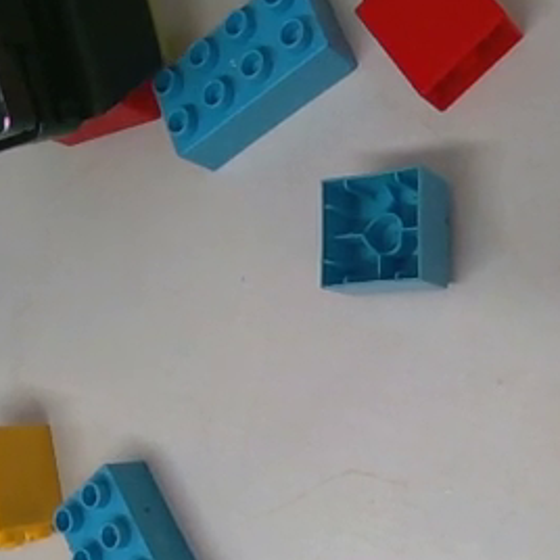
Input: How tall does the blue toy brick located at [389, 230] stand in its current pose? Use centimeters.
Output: 2.3
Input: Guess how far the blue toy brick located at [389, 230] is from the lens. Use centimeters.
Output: 23.6
